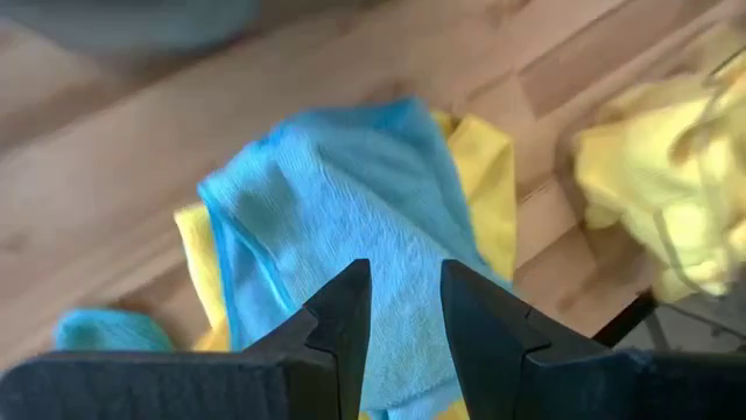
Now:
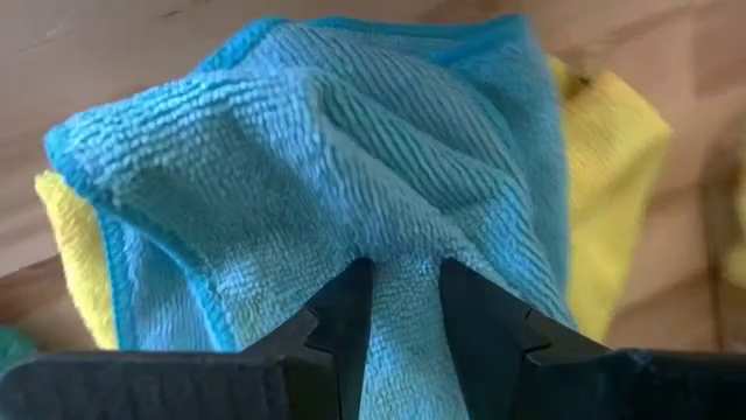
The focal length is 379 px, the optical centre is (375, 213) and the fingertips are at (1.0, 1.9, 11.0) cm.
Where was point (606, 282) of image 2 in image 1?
[507, 234]
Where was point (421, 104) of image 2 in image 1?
[370, 147]
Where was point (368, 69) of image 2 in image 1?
[340, 134]
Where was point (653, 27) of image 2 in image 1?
[493, 87]
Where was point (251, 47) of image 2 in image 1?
[281, 134]
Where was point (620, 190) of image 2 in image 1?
[493, 178]
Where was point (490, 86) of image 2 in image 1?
[404, 134]
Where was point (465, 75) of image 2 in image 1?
[390, 130]
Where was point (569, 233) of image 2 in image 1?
[467, 206]
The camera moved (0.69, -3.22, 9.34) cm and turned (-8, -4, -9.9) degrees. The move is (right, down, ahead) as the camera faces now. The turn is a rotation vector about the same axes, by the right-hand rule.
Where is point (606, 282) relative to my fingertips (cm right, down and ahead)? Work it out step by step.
Match in image 1: (507, 234)
Lens distortion: small
Without the rotation = (507, 234) rotated by (8, 4, 9.9) degrees = (536, 206)
Disparity in y = 206 - 282 = -76 px
Pixels from centre = 206 - 213 = -7 px
Depth = (focal length * move down - pixels from centre * move ahead) / disparity = (379 * (-3.22) - (-7) * 9.34) / (-76) = (-1220.38 - (-65.38)) / (-76) = -1155 / (-76) = 15.2 cm
Right of the camera = (x - centre x) * depth / focal length = (606 - 375) * 15.2 / 379 = 9.3 cm
Down from the camera = (y - centre y) * depth / focal length = (282 - 213) * 15.2 / 379 = 2.8 cm
From the fingertips = (right, down, depth) - fingertips = (9.3, 2.8, 15.2) - (1.0, 1.9, 11.0) = (8.3, 0.9, 4.2) cm
Would the fingertips close on that exact spot? no
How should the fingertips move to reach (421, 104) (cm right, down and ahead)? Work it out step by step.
Match in image 1: (370, 147)
Lens distortion: small
Without the rotation = (370, 147) rotated by (8, 4, 9.9) degrees = (413, 93)
Disparity in y = 93 - 104 = -11 px
Pixels from centre = 93 - 213 = -120 px
Depth = (focal length * move down - pixels from centre * move ahead) / disparity = (379 * (-3.22) - (-120) * 9.34) / (-11) = (-1220.38 - (-1120.8)) / (-11) = -99.58 / (-11) = 9.1 cm
Right of the camera = (x - centre x) * depth / focal length = (421 - 375) * 9.1 / 379 = 1.1 cm
Down from the camera = (y - centre y) * depth / focal length = (104 - 213) * 9.1 / 379 = -2.6 cm
From the fingertips = (right, down, depth) - fingertips = (1.1, -2.6, 9.1) - (1.0, 1.9, 11.0) = (0.1, -4.5, -1.9) cm
Would the fingertips close on that exact spot? no
